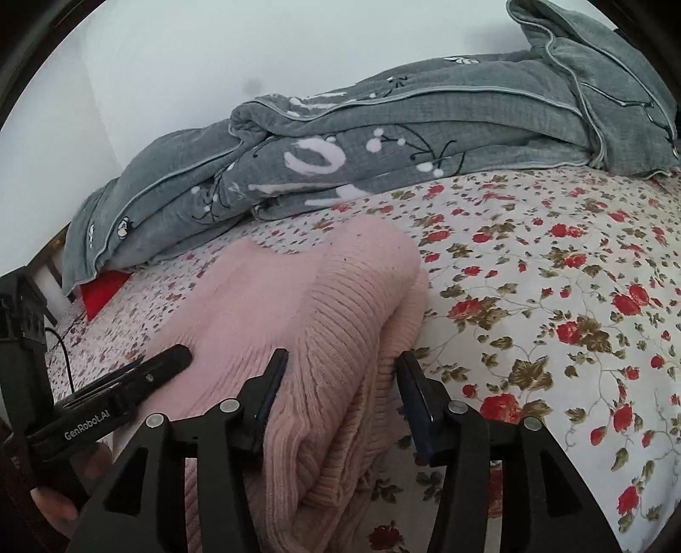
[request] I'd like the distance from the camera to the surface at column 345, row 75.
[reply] Maybe 51.8 cm.
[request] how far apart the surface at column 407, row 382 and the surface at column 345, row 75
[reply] Approximately 73.3 cm.
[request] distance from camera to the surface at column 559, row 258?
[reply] About 15.0 cm.
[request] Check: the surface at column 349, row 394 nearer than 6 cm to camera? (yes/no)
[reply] No
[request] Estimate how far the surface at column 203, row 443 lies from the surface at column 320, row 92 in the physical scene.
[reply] Just about 76.5 cm.
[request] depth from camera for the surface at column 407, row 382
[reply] Depth: 9.4 cm.
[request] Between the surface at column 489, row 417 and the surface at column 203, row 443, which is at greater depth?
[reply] The surface at column 489, row 417 is the more distant one.
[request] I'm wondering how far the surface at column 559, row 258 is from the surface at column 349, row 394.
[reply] I'd say 18.2 cm.
